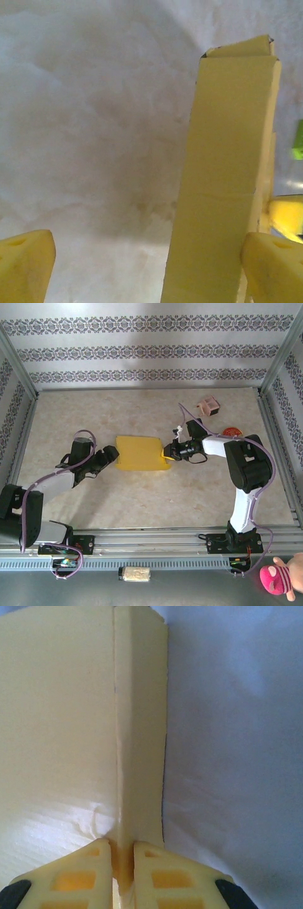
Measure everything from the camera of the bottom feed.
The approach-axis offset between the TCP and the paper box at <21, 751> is 0.04 m.
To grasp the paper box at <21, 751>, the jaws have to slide left.
